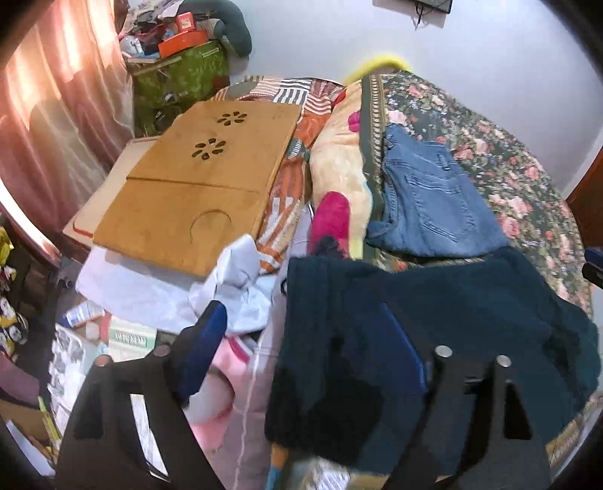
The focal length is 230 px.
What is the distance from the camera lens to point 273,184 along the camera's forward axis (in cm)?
40.8

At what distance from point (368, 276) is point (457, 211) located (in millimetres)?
256

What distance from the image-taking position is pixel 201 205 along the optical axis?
356 mm

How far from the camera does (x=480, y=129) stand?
1.581 feet

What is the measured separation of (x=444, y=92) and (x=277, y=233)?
70.4cm

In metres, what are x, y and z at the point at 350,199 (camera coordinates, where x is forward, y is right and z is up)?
(0.314, 0.067, 0.062)

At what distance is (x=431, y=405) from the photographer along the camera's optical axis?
0.148ft

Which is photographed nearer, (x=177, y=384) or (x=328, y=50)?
(x=177, y=384)

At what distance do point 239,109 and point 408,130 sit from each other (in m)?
0.43

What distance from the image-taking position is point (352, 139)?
1.469 ft

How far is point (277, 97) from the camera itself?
0.65 m

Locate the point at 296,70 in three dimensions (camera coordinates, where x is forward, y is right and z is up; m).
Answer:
(1.130, -0.033, 1.065)

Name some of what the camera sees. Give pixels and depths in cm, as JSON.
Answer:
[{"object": "wooden lap desk", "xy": [196, 177], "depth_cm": 38.6}]

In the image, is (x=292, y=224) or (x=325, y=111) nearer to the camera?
(x=292, y=224)

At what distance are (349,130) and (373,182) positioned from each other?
178 mm

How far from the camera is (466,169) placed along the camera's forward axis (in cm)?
42.3

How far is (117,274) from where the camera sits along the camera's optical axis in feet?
1.19
